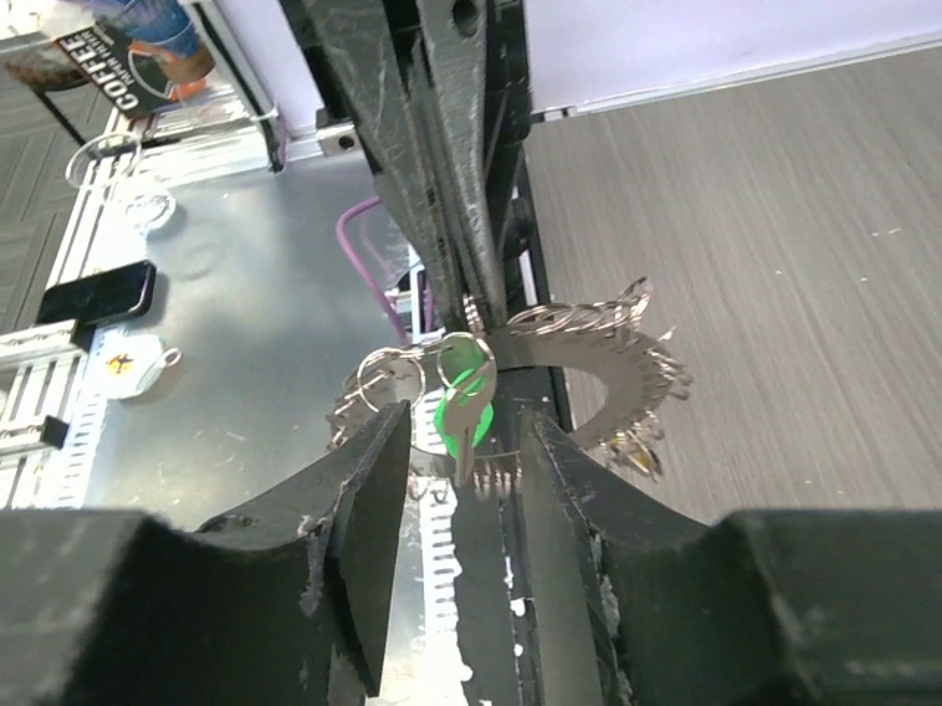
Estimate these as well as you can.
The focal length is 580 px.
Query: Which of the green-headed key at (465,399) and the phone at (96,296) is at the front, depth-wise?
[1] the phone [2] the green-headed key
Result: [2] the green-headed key
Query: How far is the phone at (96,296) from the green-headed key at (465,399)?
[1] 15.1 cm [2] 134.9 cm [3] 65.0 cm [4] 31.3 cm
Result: [3] 65.0 cm
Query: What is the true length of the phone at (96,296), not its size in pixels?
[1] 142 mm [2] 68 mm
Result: [1] 142 mm
